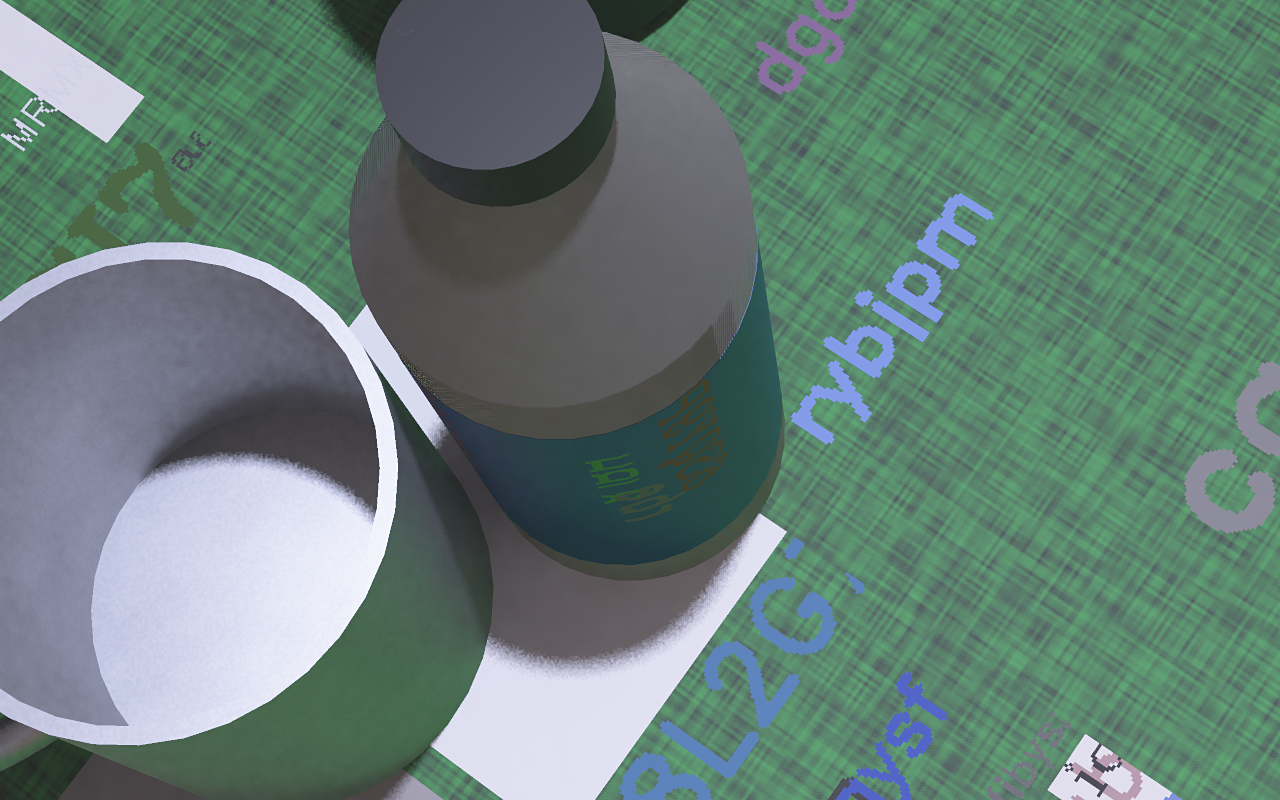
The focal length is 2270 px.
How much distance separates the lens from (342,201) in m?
0.484

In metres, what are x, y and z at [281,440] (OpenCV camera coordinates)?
(-0.073, 0.008, 0.466)

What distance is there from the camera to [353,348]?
37.3cm

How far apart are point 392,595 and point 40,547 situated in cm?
9.2

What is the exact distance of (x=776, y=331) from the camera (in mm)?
466

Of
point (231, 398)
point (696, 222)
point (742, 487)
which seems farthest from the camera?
point (231, 398)

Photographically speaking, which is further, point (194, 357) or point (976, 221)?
point (976, 221)

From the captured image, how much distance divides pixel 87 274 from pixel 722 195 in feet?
0.380

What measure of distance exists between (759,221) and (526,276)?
0.532 ft

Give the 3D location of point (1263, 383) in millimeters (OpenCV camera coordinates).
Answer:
(124, -3, 452)

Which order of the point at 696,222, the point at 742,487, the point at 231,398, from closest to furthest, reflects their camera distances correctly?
1. the point at 696,222
2. the point at 742,487
3. the point at 231,398

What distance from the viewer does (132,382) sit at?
430mm

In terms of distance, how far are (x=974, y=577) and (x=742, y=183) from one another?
0.443ft

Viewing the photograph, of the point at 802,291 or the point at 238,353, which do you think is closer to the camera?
the point at 238,353

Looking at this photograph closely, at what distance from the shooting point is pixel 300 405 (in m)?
0.464

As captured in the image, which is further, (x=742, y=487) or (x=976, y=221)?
(x=976, y=221)

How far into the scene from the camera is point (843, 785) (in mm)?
438

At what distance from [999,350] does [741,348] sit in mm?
111

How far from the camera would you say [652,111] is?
32.3cm

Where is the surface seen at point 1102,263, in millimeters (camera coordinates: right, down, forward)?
(94, -28, 463)

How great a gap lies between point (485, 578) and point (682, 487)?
0.216 ft

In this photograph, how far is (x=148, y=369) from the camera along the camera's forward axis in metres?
0.429

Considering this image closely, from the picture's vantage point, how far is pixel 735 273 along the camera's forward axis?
1.111 ft
